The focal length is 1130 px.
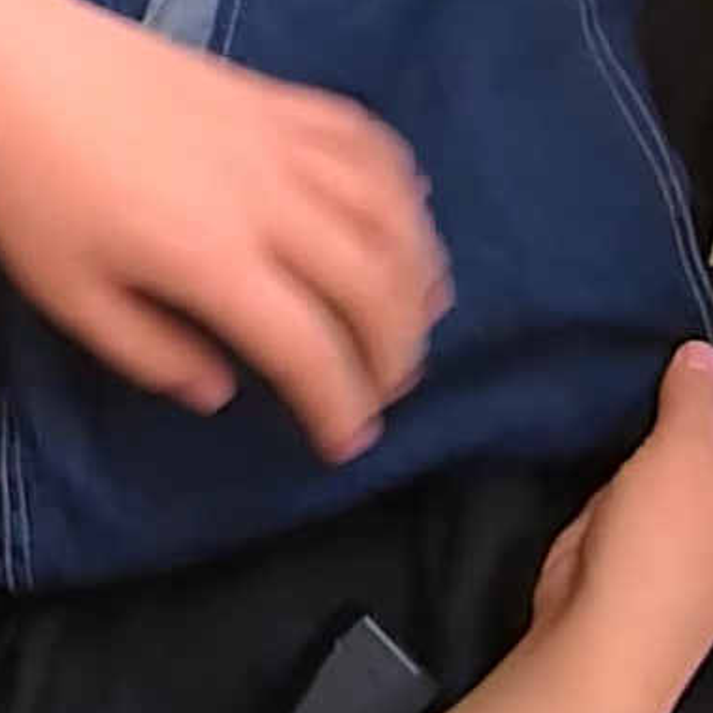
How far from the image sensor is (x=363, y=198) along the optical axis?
12.83 inches

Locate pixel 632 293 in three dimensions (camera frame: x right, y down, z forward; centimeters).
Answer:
(9.2, -2.2, 38.3)

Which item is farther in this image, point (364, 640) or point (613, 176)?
point (613, 176)

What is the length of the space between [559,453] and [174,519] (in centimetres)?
13.3

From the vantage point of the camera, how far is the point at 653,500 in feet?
1.186

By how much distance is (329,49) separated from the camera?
0.378m

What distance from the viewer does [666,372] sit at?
15.92 inches

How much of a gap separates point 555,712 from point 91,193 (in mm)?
193

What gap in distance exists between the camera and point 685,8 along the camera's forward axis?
0.488m

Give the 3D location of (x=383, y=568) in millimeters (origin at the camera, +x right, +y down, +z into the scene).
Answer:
(9, 70, 397)

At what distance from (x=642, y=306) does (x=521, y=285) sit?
42mm

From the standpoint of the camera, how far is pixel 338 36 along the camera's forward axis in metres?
0.378

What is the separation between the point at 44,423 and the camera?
349 millimetres

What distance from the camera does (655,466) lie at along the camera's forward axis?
1.205 ft

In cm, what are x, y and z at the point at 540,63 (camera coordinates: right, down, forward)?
(6.4, -10.3, 38.7)

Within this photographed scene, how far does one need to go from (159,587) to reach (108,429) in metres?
0.069

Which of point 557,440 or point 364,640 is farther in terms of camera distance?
point 557,440

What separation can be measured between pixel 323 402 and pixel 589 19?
18.0 cm

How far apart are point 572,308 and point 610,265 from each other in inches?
0.78

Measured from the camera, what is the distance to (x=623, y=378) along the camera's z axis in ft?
1.322

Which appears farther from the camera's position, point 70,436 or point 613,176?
point 613,176
